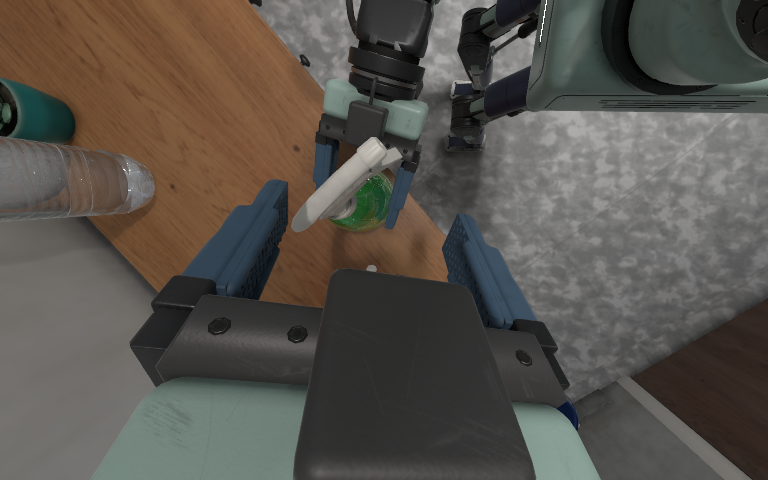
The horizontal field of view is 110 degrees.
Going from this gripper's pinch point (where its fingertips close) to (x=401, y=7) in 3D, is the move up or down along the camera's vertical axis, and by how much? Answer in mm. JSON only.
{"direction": "up", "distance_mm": 168}

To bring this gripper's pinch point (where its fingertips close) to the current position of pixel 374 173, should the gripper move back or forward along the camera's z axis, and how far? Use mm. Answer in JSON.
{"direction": "forward", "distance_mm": 36}

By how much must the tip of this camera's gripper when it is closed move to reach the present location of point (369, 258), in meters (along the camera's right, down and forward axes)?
(-0.015, 0.040, 0.244)

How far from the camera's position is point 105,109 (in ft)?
1.318

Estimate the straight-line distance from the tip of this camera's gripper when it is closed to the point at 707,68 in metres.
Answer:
0.304

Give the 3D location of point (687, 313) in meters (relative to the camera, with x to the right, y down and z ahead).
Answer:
(1.303, 0.316, 1.156)

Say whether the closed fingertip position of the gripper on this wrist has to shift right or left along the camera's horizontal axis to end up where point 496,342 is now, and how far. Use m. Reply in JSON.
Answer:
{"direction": "right", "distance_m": 0.039}

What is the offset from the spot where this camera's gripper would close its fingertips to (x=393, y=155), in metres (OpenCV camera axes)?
(0.014, -0.053, 0.053)

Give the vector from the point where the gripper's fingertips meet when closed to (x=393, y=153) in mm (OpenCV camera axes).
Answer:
(14, -55, 54)

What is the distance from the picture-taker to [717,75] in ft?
0.719

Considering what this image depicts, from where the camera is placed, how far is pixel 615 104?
33.7 cm

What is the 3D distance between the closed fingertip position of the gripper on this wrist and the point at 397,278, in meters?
0.103

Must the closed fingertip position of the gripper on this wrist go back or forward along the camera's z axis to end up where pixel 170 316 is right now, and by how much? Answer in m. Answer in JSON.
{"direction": "back", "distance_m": 0.085}

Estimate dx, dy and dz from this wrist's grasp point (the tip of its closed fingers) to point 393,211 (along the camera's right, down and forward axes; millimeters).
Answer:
(18, -19, 146)

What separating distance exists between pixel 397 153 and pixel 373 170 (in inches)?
1.85

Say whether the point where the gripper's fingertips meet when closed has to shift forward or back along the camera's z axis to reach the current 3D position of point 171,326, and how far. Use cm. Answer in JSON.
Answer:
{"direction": "back", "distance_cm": 8.7}

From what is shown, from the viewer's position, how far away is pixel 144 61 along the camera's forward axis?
38.4 cm

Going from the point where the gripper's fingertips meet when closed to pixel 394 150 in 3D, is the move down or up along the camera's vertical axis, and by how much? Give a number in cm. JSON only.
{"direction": "up", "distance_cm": 5.9}
